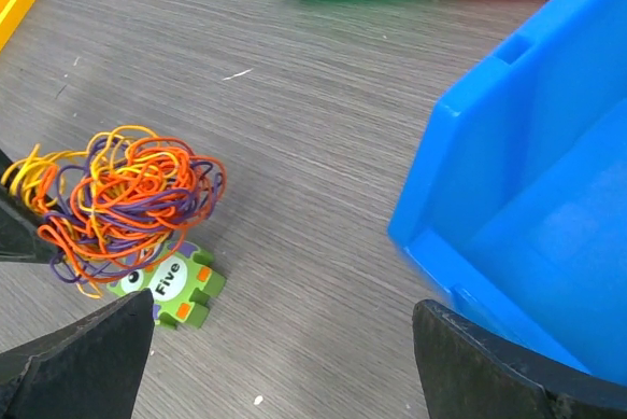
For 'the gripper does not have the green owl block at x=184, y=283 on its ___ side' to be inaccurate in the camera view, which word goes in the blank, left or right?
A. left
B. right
A
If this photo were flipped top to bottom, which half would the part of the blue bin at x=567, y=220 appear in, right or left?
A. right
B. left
A
